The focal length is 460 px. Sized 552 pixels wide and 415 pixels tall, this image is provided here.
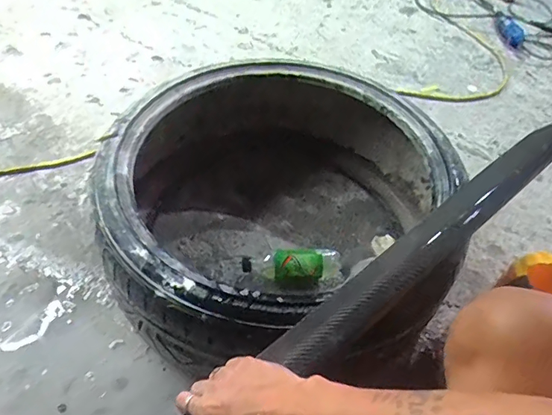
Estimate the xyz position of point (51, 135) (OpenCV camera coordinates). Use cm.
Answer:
(-57.2, -18.4, 117.5)

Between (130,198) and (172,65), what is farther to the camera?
(172,65)

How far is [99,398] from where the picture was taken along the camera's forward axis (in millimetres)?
749

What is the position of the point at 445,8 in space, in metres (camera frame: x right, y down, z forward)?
(0.758, -0.888, 2.057)

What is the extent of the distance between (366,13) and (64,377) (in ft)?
5.46

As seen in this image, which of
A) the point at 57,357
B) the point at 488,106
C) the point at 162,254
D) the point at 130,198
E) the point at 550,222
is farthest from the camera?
the point at 488,106

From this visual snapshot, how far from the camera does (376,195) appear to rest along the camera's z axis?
106.8cm

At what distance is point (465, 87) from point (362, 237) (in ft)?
2.27

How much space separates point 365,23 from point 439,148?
3.587 feet

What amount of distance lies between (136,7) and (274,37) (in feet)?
1.63

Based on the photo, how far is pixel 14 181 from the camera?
1.04m

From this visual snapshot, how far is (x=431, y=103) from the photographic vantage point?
4.539 ft

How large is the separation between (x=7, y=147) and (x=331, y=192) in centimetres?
80.9

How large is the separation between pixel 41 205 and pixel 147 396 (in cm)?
50.6

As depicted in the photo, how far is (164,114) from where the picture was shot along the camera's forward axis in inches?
33.19

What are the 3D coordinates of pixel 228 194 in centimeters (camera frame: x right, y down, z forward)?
(-10.9, -3.0, 105.6)

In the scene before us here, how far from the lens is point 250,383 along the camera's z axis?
0.45 m

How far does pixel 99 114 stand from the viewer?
125.5 centimetres

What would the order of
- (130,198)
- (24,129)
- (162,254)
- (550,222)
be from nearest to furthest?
(162,254)
(130,198)
(550,222)
(24,129)

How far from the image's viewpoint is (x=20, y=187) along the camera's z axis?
103.3 centimetres

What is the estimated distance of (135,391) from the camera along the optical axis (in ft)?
2.50

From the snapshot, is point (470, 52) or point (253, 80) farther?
point (470, 52)

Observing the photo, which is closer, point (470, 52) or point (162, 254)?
point (162, 254)
